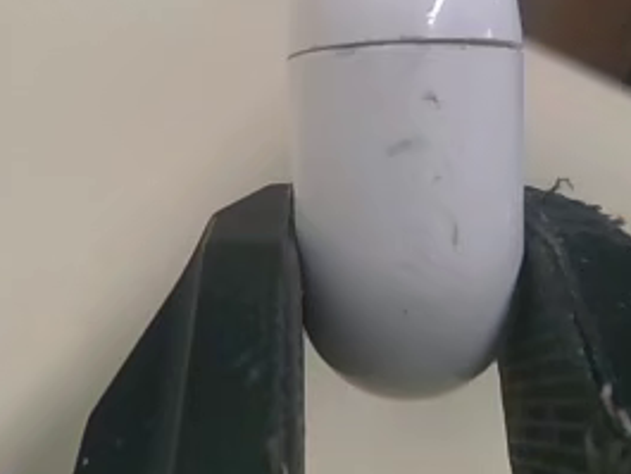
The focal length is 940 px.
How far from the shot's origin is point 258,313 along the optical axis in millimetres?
70

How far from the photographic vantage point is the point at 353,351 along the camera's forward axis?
0.08 m

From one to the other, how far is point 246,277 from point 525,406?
25 mm

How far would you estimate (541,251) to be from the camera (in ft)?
0.26

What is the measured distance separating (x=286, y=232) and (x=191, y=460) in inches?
0.95

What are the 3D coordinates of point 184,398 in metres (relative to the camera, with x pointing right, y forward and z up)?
(-0.009, 0.066, -0.011)

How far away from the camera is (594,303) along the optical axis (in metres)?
0.07

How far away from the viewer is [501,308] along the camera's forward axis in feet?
0.26

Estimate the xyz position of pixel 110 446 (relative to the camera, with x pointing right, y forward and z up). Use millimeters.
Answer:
(-14, 65, -14)

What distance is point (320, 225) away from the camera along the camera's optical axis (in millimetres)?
80

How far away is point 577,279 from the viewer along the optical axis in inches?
2.85

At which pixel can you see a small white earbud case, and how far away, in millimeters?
(408,139), 75 millimeters

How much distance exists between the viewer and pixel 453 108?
0.07 metres

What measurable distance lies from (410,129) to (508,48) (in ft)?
0.04
